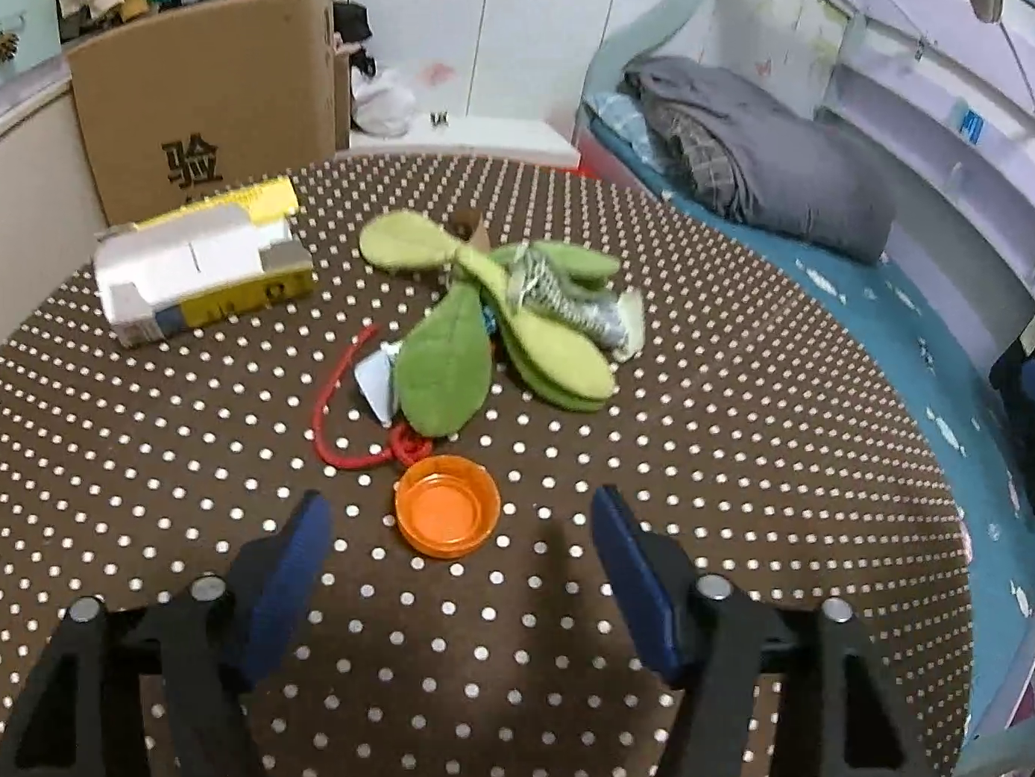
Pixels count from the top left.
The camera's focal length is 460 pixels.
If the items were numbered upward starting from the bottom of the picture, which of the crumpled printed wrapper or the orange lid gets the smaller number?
The orange lid.
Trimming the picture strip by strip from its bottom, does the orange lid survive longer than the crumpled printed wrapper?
No.
